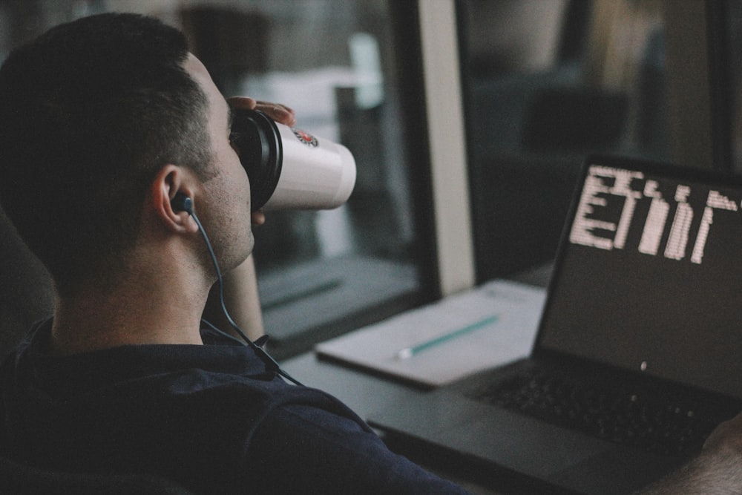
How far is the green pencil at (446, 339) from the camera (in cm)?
223.6
